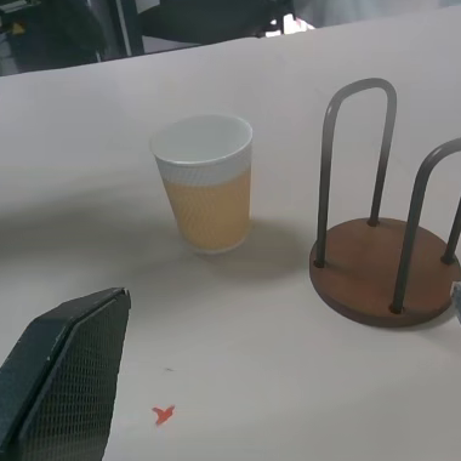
**What's the camera depth reading for the cup?
A. 0.099 m B. 0.185 m C. 0.347 m**
C

**Set the gripper width for the cup: how wide is it?
A. 0.124 m B. 0.059 m C. 0.028 m**
B

**how long the cup is?
A. 0.183 m B. 0.101 m**
B

